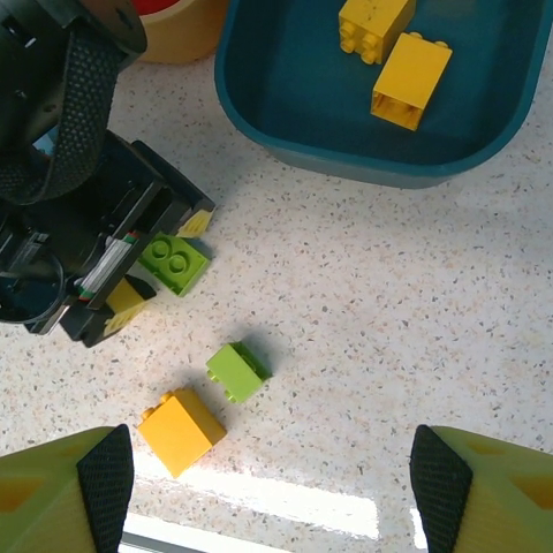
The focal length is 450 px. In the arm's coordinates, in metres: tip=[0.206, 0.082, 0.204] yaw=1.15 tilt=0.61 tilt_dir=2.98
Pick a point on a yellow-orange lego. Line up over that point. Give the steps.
Yellow-orange lego: at (179, 429)
Where the gripper would land: (324, 374)
Offset right in the picture ≈ -0.084 m
Offset up in the picture ≈ -0.030 m
Picture right, in the arm's axes = (cos(yaw), sin(yaw)) = (cos(1.15), sin(1.15)) = (0.408, 0.913)
Picture up, in the arm's axes = (-sin(yaw), cos(yaw)) = (-0.913, 0.408)
Move = offset right × picture right + offset up × picture up = -0.084 × (0.408, 0.913) + (-0.030) × (-0.913, 0.408) = (-0.007, -0.089) m
Goal = tip + move = (0.206, 0.082) + (-0.007, -0.089) = (0.199, -0.007) m
Length of the move = √((-0.007)² + (-0.089)²) = 0.089 m
Lined up to begin with (within 0.02 m)? 0.089 ≥ 0.02, so no
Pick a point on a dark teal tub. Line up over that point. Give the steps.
Dark teal tub: at (294, 92)
Where the gripper would land: (324, 374)
Offset right in the picture ≈ -0.014 m
Offset up in the picture ≈ 0.186 m
Picture right, in the arm's axes = (cos(yaw), sin(yaw)) = (cos(1.15), sin(1.15)) = (0.408, 0.913)
Picture up, in the arm's axes = (-sin(yaw), cos(yaw)) = (-0.913, 0.408)
Move = offset right × picture right + offset up × picture up = -0.014 × (0.408, 0.913) + 0.186 × (-0.913, 0.408) = (-0.176, 0.063) m
Goal = tip + move = (0.206, 0.082) + (-0.176, 0.063) = (0.030, 0.145) m
Length of the move = √((-0.176)² + 0.063²) = 0.187 m
Lined up to begin with (within 0.02 m)? 0.187 ≥ 0.02, so no
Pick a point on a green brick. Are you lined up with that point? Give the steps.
Green brick: at (176, 264)
Where the gripper would land: (324, 374)
Offset right in the picture ≈ -0.094 m
Offset up in the picture ≈ 0.072 m
Picture right, in the arm's axes = (cos(yaw), sin(yaw)) = (cos(1.15), sin(1.15)) = (0.408, 0.913)
Picture up, in the arm's axes = (-sin(yaw), cos(yaw)) = (-0.913, 0.408)
Move = offset right × picture right + offset up × picture up = -0.094 × (0.408, 0.913) + 0.072 × (-0.913, 0.408) = (-0.104, -0.056) m
Goal = tip + move = (0.206, 0.082) + (-0.104, -0.056) = (0.102, 0.026) m
Length of the move = √((-0.104)² + (-0.056)²) = 0.118 m
Lined up (within 0.02 m)? 0.118 ≥ 0.02, so no
